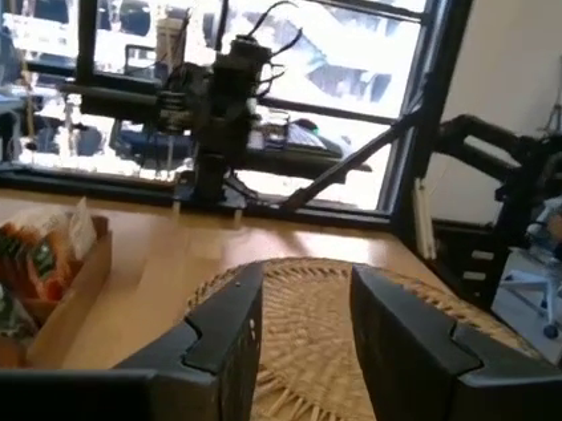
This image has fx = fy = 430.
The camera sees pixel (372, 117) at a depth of 352 cm.
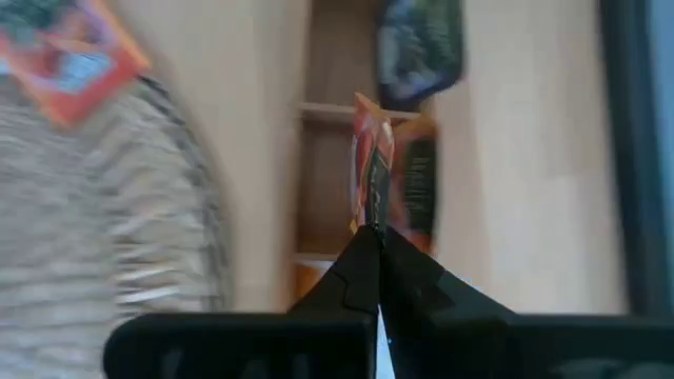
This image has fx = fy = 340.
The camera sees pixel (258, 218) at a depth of 22 cm.
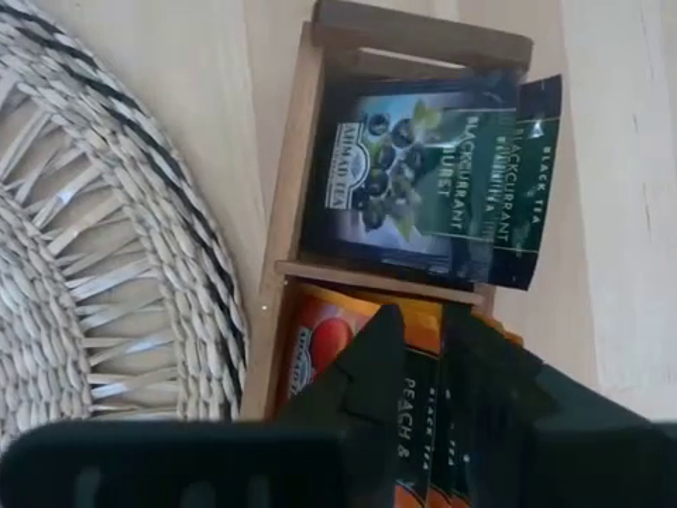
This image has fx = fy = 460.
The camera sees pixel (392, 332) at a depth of 9 cm.
